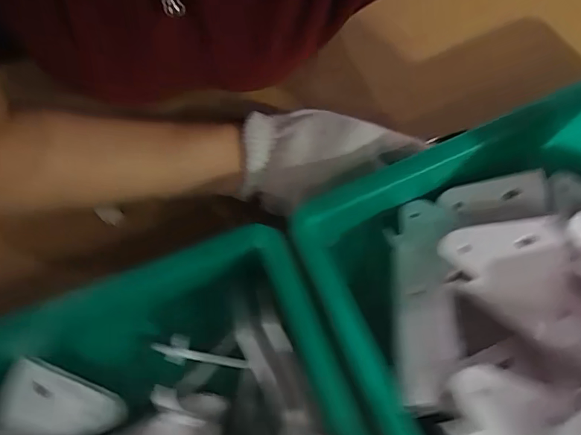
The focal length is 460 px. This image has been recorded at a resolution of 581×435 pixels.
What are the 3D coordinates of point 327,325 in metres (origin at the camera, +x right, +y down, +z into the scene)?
(0.022, 0.063, 0.271)

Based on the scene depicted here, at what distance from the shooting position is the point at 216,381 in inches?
12.95

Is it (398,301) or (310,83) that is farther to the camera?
(310,83)

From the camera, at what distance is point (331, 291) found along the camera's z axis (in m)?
0.276

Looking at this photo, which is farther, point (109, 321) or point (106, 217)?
point (106, 217)

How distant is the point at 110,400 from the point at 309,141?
228 mm

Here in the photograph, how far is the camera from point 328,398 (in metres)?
0.263

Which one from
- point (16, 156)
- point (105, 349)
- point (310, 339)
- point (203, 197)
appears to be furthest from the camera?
point (203, 197)

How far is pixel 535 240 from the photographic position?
0.285 meters

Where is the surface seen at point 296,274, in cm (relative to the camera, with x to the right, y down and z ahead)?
(0.3, 3.4, 28.0)

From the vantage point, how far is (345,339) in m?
0.268

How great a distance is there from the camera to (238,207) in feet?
1.230

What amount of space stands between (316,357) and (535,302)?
134mm

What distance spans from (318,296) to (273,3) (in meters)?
0.171

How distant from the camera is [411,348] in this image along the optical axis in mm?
280

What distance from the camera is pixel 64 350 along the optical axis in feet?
1.095

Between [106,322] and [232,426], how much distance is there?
11.6 cm

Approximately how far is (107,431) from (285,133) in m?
0.238

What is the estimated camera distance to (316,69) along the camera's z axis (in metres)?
0.399

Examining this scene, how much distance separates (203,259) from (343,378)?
11.5cm

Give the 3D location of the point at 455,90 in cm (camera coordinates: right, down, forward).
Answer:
(15.6, -12.0, 43.9)

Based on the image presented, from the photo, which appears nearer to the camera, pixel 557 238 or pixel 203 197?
pixel 557 238

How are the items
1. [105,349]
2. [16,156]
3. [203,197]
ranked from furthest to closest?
[203,197]
[105,349]
[16,156]
